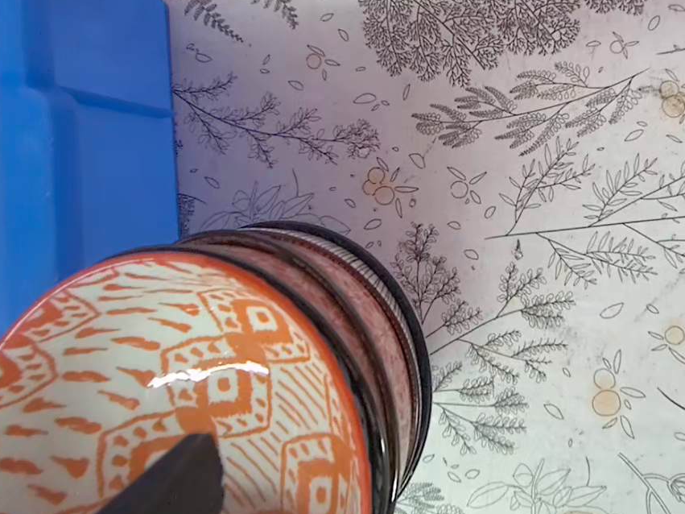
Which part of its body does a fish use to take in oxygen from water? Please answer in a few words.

Its gills

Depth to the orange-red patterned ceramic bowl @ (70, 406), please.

8.2 in

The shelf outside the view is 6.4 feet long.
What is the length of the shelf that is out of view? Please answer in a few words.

6.4 feet

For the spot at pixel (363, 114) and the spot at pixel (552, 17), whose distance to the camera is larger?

The spot at pixel (363, 114)

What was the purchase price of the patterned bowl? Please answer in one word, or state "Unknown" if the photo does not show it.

Unknown

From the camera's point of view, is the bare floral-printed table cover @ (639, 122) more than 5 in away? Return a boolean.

True

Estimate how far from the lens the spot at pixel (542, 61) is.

9.2 in

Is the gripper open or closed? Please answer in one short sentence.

It cannot be determined from this photo whether the gripper is open or closed.

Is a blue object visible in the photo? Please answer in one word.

Yes

